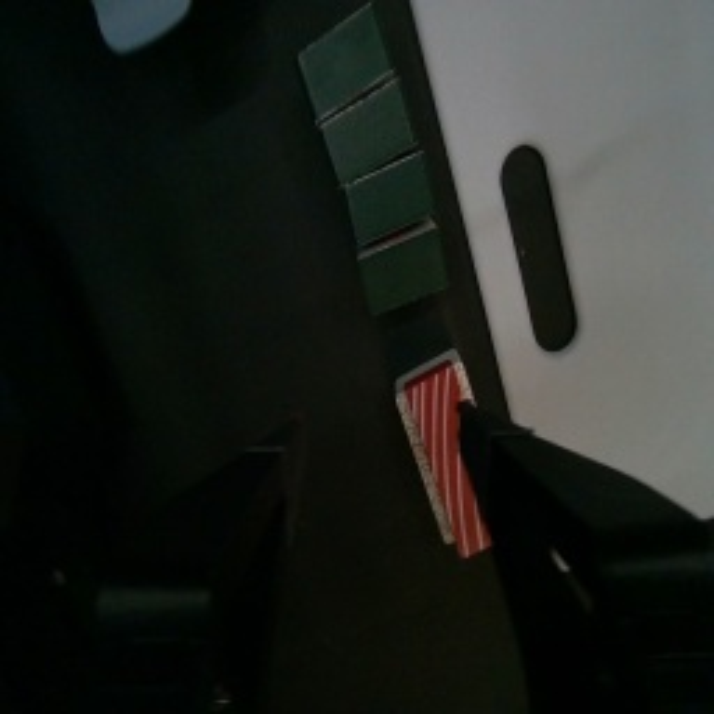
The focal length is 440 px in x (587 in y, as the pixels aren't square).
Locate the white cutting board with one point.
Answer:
[614,168]

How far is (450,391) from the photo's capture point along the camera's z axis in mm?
228

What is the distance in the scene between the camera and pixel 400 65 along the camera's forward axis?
221mm

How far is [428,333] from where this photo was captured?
24.2 centimetres

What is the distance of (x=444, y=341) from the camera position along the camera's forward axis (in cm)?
24.3

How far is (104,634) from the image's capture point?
70mm

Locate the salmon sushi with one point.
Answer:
(439, 461)

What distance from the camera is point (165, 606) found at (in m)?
0.070

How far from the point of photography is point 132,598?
7.0 centimetres

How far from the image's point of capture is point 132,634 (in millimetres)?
70
